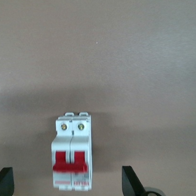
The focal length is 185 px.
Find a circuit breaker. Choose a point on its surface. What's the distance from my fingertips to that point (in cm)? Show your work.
Where the fingertips would meet: at (67, 169), depth ~ 16.4 cm
Circuit breaker: at (72, 157), depth ~ 17.5 cm
Forward = object depth - fingertip depth = 17.5 - 16.4 = 1.1 cm
Right of the fingertips ~ 0.4 cm
Down from the fingertips ~ -0.8 cm
Total distance = sqrt(forward**2 + right**2 + down**2) = sqrt(1.1**2 + 0.4**2 + (-0.8)**2) = 1.4 cm
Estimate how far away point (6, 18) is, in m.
0.226
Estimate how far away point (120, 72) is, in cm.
22.2
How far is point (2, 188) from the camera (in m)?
0.128
